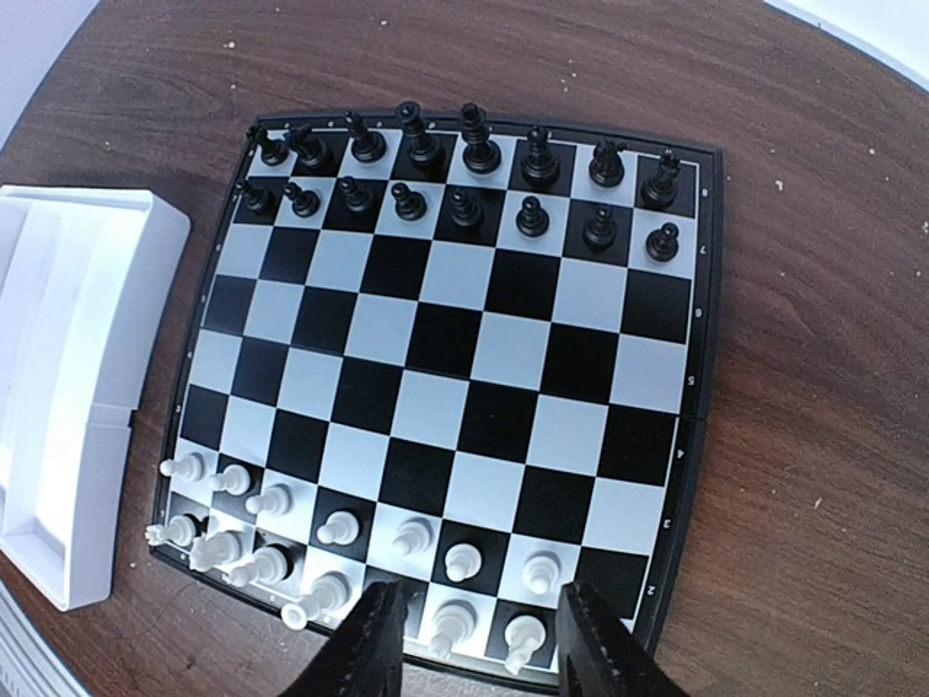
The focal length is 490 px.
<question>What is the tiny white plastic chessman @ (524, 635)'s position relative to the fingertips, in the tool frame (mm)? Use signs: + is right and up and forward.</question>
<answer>(21, -103, 59)</answer>
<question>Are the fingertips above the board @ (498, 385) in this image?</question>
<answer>no</answer>
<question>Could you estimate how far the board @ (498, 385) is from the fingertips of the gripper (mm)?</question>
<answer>133</answer>
